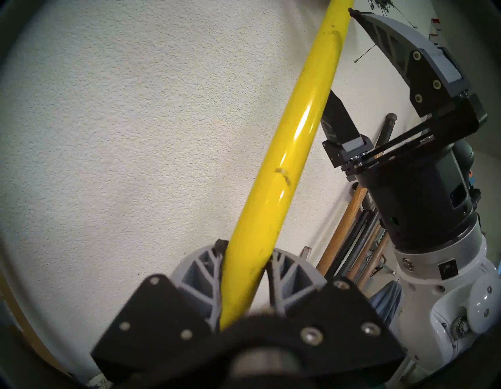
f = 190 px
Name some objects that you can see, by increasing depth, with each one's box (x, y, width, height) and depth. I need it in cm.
- wooden handle: [316, 185, 51, 91]; 58.5 cm
- black pole: [375, 113, 22, 35]; 63.2 cm
- wooden handle: [347, 222, 35, 60]; 70.5 cm
- black pole: [325, 210, 47, 70]; 75.6 cm
- black pole: [338, 210, 42, 67]; 75.6 cm
- wooden handle: [357, 232, 33, 59]; 75.9 cm
- blue fabric: [369, 281, 33, 45]; 94.5 cm

